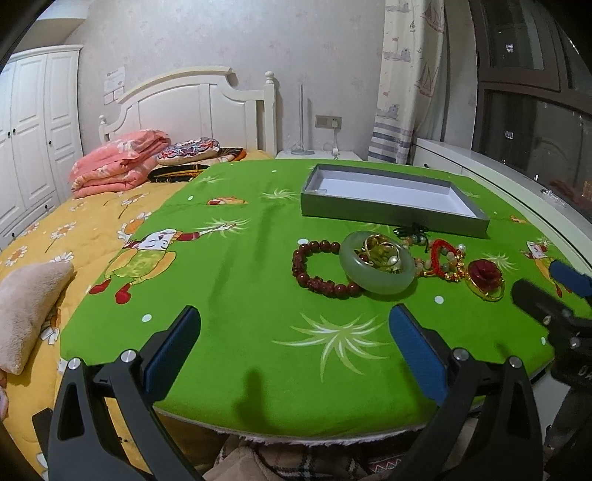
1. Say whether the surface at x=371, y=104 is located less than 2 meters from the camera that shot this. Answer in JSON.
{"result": true}
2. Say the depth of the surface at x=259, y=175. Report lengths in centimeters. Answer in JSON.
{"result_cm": 48.0}
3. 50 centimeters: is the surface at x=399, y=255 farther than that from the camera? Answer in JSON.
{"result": false}
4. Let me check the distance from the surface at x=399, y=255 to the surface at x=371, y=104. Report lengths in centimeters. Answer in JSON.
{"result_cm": 148.6}
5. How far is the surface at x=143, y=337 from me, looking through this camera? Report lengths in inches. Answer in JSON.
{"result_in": 5.9}
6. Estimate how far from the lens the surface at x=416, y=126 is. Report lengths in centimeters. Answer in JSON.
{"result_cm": 88.7}
